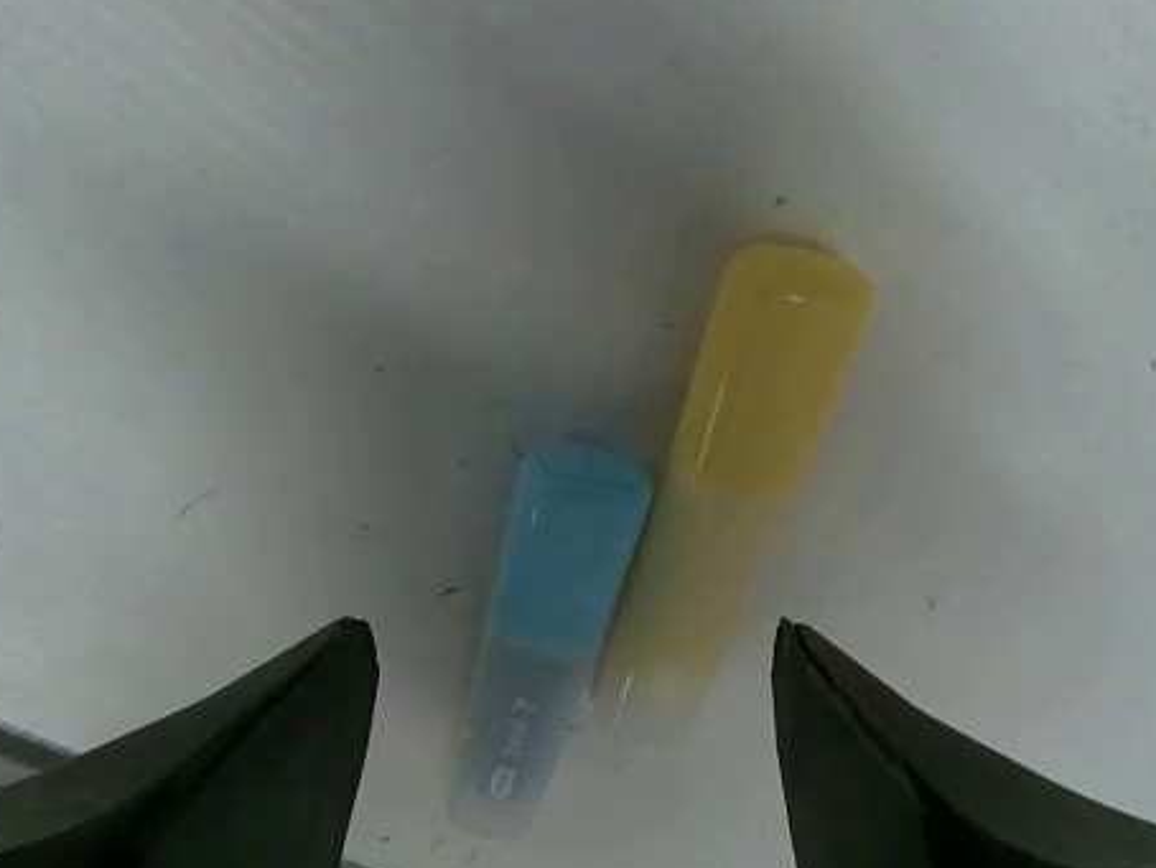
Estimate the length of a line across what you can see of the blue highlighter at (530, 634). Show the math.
Physical size: about 2.3 cm
Endpoints: (487, 620), (595, 656)
Size in the image = sqrt((595 - 487)^2 + (656 - 620)^2) = 114 px
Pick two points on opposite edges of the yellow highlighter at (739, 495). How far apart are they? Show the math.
Physical size: about 2.2 cm
Endpoints: (666, 471), (784, 511)
Size in the image = sqrt((784 - 666)^2 + (511 - 471)^2) = 125 px
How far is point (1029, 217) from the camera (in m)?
0.16
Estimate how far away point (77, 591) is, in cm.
21.1
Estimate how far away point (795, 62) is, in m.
0.14
